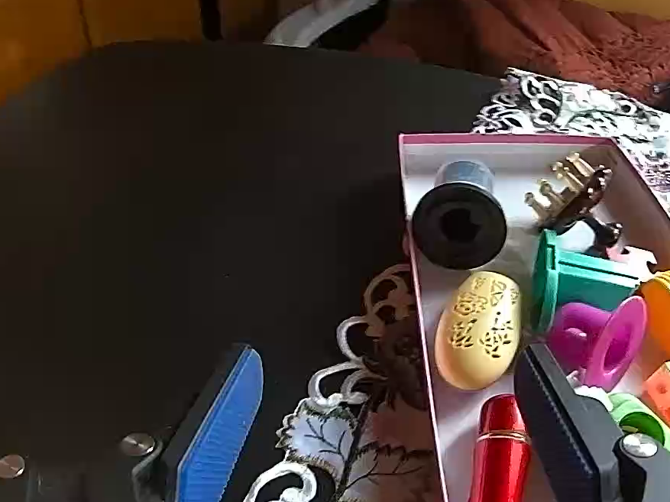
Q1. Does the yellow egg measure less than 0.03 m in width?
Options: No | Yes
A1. No

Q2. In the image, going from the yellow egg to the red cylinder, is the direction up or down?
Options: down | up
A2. down

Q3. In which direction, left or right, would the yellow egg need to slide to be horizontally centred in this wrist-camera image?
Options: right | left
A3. left

